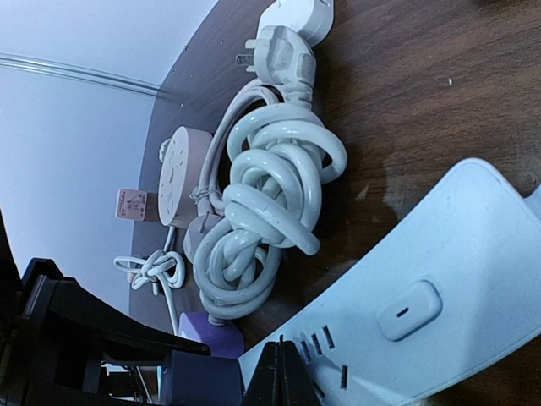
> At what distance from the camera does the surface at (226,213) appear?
Its depth is about 11.6 centimeters.
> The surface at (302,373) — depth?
Its depth is about 7.0 centimeters.
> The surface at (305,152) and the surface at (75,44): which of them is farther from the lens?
The surface at (75,44) is farther.
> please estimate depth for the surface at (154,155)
Roughly 55.7 centimeters.
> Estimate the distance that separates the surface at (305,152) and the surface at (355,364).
The distance is about 7.8 centimeters.
